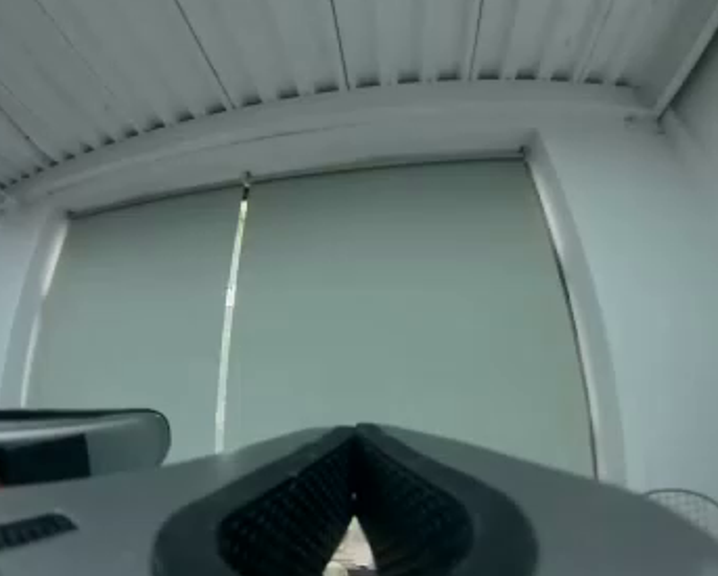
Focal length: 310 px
how far away is the spot at x=608, y=118 from the camera in this shot
Say it as you would aloud.
Answer: one hundred forty-eight centimetres
depth of the spot at x=593, y=191
Say it as you would aloud.
Answer: one hundred thirty-five centimetres
Give me the direct distance from the spot at x=608, y=118 to the spot at x=593, y=191. Say it as you would aloud.
Answer: sixty-five centimetres
At what distance from the camera does the spot at x=103, y=59 appear? Say it as you would aloud.
Answer: one hundred nineteen centimetres
Q: distance between the spot at x=74, y=218 and the spot at x=103, y=59? Say it as you would aloud.
Answer: one hundred forty-two centimetres
Estimate the distance from the camera to the spot at x=86, y=158. Say it as you would aloud.
Answer: one hundred seventy-eight centimetres
